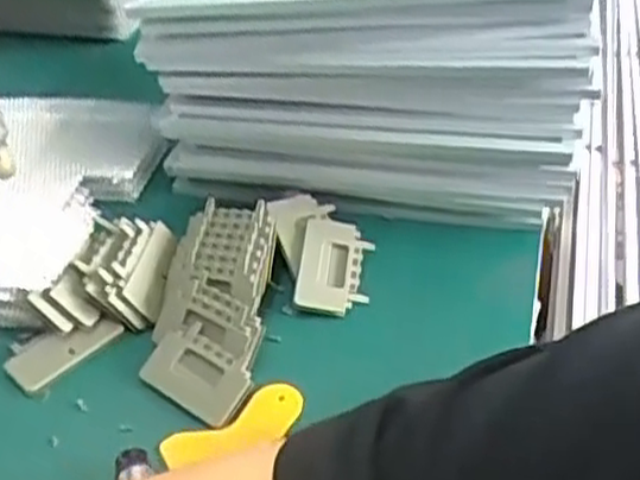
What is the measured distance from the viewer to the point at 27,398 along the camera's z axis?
0.662 m

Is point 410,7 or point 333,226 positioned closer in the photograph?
point 410,7

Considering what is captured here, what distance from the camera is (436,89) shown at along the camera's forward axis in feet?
2.172

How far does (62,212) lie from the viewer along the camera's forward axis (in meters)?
0.851

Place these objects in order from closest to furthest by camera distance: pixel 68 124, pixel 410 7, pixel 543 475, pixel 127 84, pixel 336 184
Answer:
pixel 543 475, pixel 410 7, pixel 336 184, pixel 68 124, pixel 127 84

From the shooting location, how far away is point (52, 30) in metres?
1.075

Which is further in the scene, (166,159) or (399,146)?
(166,159)

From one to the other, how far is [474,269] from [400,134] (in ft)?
0.520

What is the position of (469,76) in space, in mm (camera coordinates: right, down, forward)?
(111, -121, 660)

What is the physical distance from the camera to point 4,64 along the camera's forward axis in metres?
1.152

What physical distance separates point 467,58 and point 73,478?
407 mm

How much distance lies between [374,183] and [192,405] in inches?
9.61

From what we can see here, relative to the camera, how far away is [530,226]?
0.741m

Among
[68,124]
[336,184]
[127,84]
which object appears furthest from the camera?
[127,84]

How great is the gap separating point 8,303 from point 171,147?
0.193 meters

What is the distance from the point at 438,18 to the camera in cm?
64.8

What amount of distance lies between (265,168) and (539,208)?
0.235 meters

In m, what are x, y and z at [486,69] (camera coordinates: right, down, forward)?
(0.123, -0.126, 0.657)

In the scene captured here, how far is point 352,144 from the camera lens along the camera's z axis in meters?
0.726

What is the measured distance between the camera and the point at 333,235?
73.9 cm

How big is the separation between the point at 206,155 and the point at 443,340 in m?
0.289

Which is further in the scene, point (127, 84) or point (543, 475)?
point (127, 84)

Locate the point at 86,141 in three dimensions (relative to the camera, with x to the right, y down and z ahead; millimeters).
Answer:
(-226, -95, 874)
